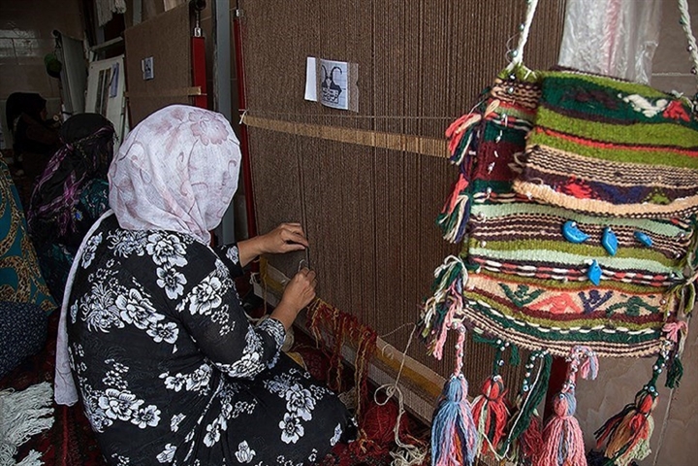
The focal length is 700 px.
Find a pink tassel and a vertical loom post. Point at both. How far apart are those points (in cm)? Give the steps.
Pink tassel: pixel (491, 415), depth ~ 96.5 cm
Vertical loom post: pixel (242, 126), depth ~ 196.8 cm
Offset in the image plane ~ 73.7 cm
Depth offset = 196.8 - 96.5 = 100.3 cm
Distance = sqrt(offset in the image plane**2 + depth offset**2) = sqrt(73.7**2 + 100.3**2) = 124.5 cm
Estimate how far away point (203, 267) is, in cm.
130.3
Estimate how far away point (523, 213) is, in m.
0.841
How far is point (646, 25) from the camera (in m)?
0.940
